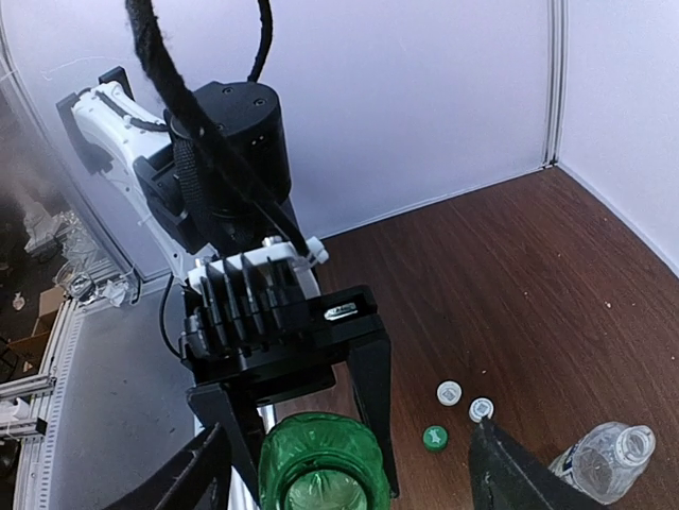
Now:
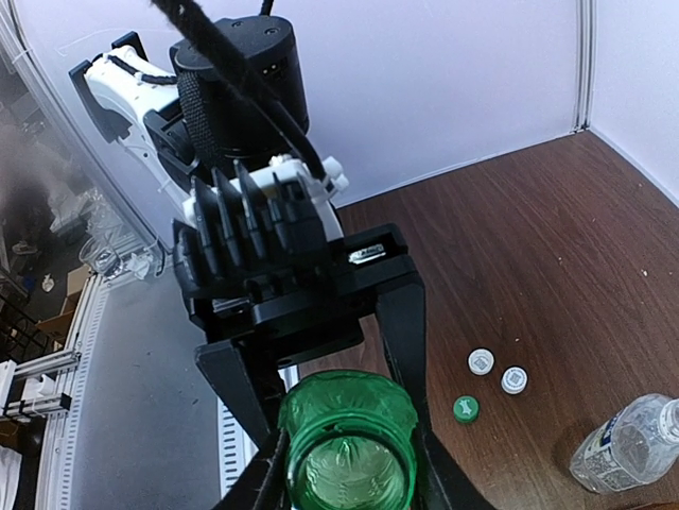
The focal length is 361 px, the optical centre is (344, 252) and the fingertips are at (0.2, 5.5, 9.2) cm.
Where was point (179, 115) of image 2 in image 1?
[168, 165]
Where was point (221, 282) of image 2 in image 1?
[227, 350]
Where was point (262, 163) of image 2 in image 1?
[249, 226]
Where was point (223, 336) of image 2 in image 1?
[209, 377]
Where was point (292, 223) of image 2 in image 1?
[284, 306]
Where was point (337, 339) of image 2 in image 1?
[312, 383]
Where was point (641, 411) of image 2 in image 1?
[602, 437]
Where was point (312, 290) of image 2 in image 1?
[294, 347]
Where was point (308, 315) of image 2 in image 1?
[287, 363]
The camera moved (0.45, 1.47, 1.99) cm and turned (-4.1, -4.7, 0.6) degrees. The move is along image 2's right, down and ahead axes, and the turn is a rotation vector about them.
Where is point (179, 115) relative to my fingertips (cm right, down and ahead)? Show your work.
Same point in image 1: (168, 165)
Lens distortion: too large to triangulate
Depth by eye ≈ 22.2 cm
Right of the camera ≈ -11.5 cm
Down from the camera ≈ -9.6 cm
From the fingertips = (right, down, depth) − fingertips = (-11.5, -9.6, 22.2) − (0.2, 5.5, 9.2) = (-11.7, -15.1, 13.0) cm
Between the fingers? no
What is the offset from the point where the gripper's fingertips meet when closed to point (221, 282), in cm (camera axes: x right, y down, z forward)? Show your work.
Same point in image 1: (227, 350)
Lens distortion: small
With the camera's turn undone = (227, 350) rotated by (4.1, 4.7, -0.6) degrees = (261, 322)
Shift in x = 261 − 221 = 40 px
Pixels from centre = 261 − 344 = -83 px
Depth = (focal length × move right − pixels from centre × move ahead) ÷ shift = (361 × 0.45 − (-83) × 1.99) ÷ 40 = (162.45 − (-165.17)) ÷ 40 = 327.62 ÷ 40 = 8.2 cm
Right of the camera = (x − centre x) × depth ÷ focal length = (221 − 344) × 8.2 ÷ 361 = -2.8 cm
Down from the camera = (y − centre y) × depth ÷ focal length = (282 − 252) × 8.2 ÷ 361 = 0.7 cm
From the fingertips = (right, down, depth) − fingertips = (-2.8, 0.7, 8.2) − (0.2, 5.5, 9.2) = (-3.0, -4.8, -1.0) cm
Between the fingers? no
